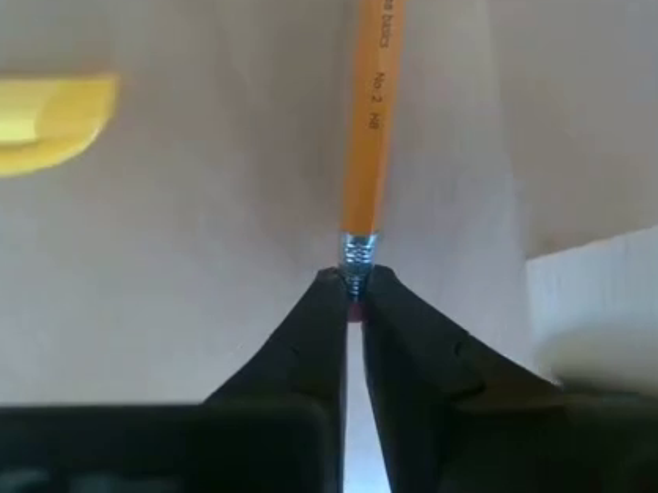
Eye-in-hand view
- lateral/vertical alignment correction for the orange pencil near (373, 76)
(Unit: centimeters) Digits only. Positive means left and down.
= [-0.3, -4.5]
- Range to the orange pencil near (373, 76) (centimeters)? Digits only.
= 9.2
